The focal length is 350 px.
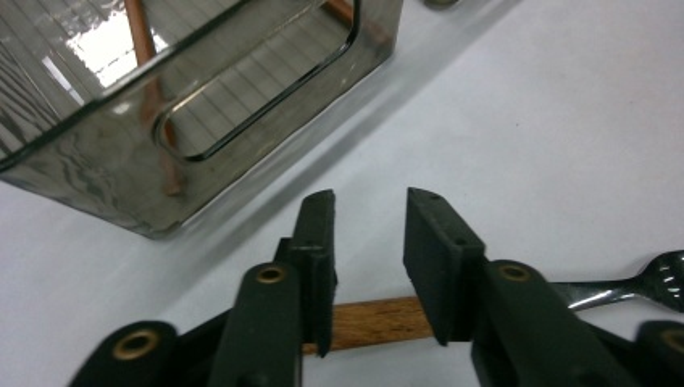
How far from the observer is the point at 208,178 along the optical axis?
5.40 inches

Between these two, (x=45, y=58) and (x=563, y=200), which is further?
(x=45, y=58)

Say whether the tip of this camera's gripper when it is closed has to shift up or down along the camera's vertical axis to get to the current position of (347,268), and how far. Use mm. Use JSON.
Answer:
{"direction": "down", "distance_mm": 23}

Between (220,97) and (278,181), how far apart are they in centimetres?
5.4

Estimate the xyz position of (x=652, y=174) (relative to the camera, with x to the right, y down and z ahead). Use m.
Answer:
(0.137, -0.008, 0.153)

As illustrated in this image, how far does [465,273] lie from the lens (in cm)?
7.4

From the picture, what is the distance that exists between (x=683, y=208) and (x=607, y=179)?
31 mm

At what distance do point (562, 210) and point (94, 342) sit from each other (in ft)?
0.644

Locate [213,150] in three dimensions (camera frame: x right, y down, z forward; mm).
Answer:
(-47, -16, 128)

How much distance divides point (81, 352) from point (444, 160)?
0.166m

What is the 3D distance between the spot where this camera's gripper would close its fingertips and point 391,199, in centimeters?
4.1

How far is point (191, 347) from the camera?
0.207 feet

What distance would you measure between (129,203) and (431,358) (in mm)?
120

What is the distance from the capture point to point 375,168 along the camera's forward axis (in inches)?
6.20

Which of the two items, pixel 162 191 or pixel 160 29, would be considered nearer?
pixel 162 191

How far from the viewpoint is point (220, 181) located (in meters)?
0.144

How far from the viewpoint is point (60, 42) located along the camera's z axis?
18.7 cm

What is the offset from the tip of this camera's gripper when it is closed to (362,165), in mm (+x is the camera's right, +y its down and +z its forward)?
(0, -20, 45)

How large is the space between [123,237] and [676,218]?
0.767 feet

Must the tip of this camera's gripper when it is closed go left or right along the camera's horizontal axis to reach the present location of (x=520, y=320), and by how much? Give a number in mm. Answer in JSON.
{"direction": "right", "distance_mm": 20}

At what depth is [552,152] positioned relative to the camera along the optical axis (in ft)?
0.520

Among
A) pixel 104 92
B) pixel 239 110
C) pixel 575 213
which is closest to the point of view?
pixel 104 92

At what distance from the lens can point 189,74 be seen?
0.095 meters

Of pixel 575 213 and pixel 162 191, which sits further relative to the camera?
pixel 575 213

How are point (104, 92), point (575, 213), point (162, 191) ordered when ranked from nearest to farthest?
1. point (104, 92)
2. point (162, 191)
3. point (575, 213)

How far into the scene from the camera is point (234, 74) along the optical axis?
0.576ft

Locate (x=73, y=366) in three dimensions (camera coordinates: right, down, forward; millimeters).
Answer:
(-101, 65, 131)
